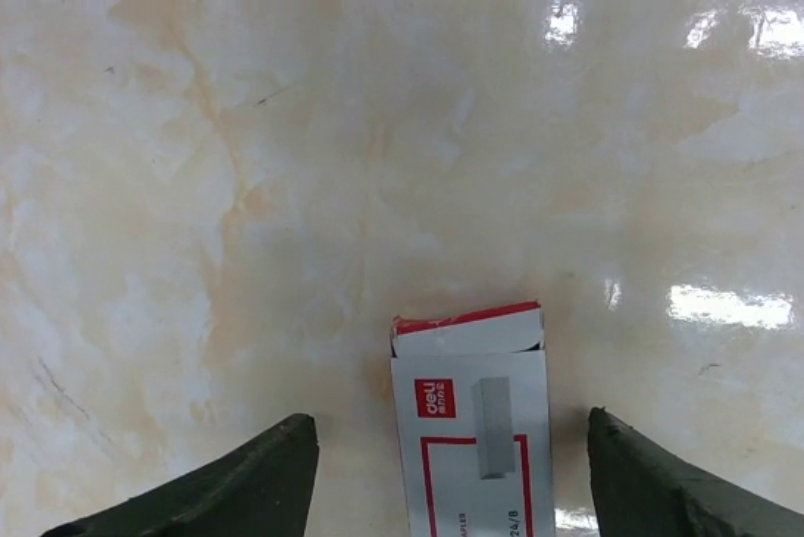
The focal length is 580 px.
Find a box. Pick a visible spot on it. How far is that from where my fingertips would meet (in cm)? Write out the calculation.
Where the fingertips would meet: pixel (449, 428), depth: about 14.9 cm
Box: pixel (469, 374), depth: about 14.0 cm
Ahead = object depth - fingertip depth = 14.0 - 14.9 = -0.9 cm
Right of the fingertips: about 0.5 cm
Down from the fingertips: about -1.4 cm
Straight-line distance = sqrt(ahead^2 + right^2 + down^2) = sqrt((-0.9)^2 + 0.5^2 + (-1.4)^2) = 1.7 cm
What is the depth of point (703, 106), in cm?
13.1
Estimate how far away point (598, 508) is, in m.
0.136
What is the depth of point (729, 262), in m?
0.137
